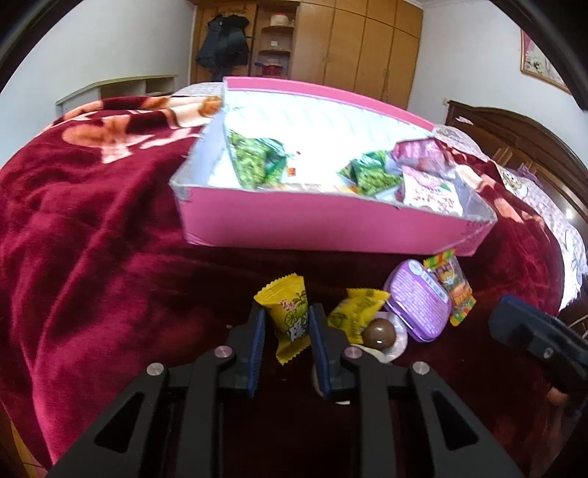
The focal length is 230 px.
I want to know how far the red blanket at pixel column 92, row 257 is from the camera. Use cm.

Maybe 10.8 centimeters.

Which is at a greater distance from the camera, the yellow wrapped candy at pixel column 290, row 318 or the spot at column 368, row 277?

That would be the spot at column 368, row 277.

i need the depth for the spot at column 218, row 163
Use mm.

The camera is 217 millimeters from the spot at column 218, row 163.

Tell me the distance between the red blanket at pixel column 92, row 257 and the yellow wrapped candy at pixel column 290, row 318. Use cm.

13.3 centimeters or so.

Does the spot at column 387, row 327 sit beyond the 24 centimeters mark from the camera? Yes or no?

No.

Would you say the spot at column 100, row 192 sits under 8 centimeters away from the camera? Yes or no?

No.

